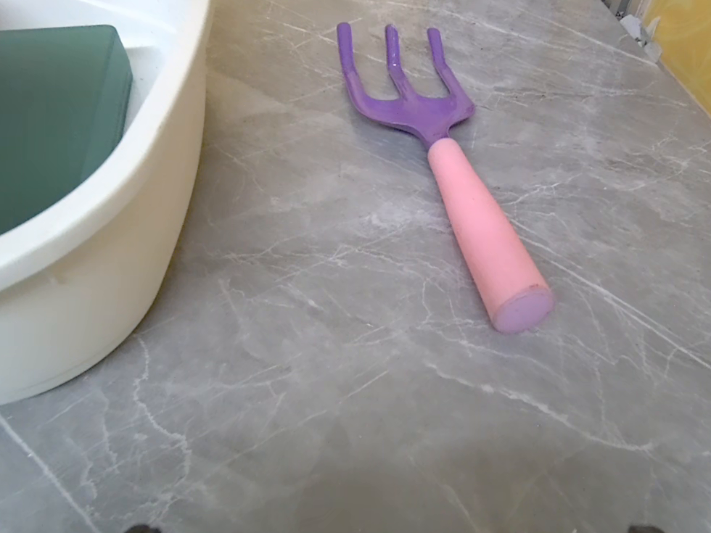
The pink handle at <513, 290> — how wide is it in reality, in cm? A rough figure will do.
2cm
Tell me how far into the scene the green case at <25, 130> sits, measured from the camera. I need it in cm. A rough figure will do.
22cm
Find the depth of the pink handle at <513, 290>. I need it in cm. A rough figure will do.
19cm
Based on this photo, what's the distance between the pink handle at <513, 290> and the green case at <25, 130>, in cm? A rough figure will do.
22cm
